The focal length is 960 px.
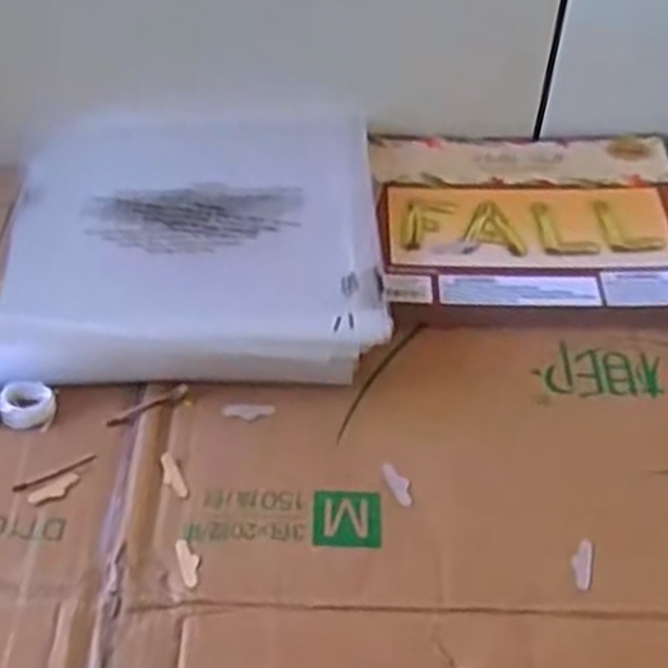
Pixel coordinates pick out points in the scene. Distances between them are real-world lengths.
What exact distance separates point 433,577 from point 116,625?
0.490 ft

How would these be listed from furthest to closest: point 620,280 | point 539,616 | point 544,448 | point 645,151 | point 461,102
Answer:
point 461,102 → point 645,151 → point 620,280 → point 544,448 → point 539,616

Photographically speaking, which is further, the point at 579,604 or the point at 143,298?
the point at 143,298

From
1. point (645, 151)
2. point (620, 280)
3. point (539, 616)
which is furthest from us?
point (645, 151)

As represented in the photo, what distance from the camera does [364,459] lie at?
500 millimetres

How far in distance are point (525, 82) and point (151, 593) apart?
0.487m

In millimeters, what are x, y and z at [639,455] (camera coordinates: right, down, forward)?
(157, 63, 502)

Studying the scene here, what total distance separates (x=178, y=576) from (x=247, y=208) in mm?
252

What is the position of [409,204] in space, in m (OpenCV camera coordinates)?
(0.047, -0.080, 0.624)

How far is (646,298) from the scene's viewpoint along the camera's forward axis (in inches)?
22.51

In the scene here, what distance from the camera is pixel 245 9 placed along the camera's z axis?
0.669 m

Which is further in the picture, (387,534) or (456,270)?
(456,270)

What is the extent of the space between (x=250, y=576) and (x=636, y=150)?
0.402 metres

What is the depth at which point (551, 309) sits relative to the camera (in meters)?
0.572

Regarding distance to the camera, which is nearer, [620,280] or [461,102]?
[620,280]

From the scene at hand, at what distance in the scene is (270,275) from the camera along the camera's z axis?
1.834 ft

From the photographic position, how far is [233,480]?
19.13 inches

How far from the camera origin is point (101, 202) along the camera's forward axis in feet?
2.016

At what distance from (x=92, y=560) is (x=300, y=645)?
4.39 inches

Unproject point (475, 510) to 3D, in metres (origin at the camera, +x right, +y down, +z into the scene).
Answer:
(0.070, 0.088, 0.474)

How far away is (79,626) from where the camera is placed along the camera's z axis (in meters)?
0.426

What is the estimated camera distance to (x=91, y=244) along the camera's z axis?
22.87 inches

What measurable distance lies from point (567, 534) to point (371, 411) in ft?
0.402
